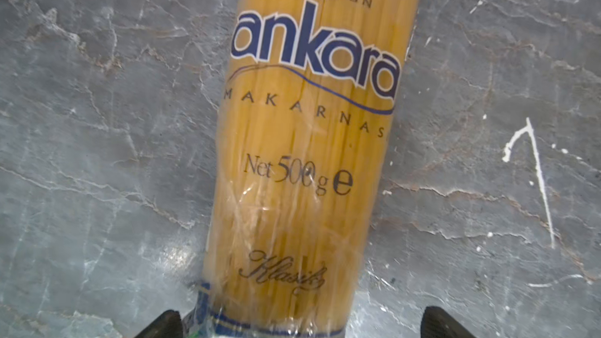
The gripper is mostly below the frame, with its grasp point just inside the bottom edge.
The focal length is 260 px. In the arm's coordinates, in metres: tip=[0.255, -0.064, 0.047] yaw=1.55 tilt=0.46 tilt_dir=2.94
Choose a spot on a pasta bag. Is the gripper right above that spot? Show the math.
Pasta bag: pixel (327, 19)
Where the gripper would land: (299, 322)
Gap right in the picture ≈ 0.011 m
Gap up in the picture ≈ 0.106 m
Picture right, in the arm's axes = (cos(yaw), sin(yaw)) = (cos(1.55), sin(1.55)) = (0.021, 1.000)
Picture up, in the arm's axes = (-sin(yaw), cos(yaw)) = (-1.000, 0.021)
Move = gap right × picture right + gap up × picture up = 0.011 × (0.021, 1.000) + 0.106 × (-1.000, 0.021) = (-0.106, 0.013) m
Goal = tip + move = (0.255, -0.064) + (-0.106, 0.013) = (0.149, -0.051) m
Distance to move = √((-0.106)² + 0.013²) = 0.107 m
Lined up (within 0.02 m)? 0.107 ≥ 0.02, so no
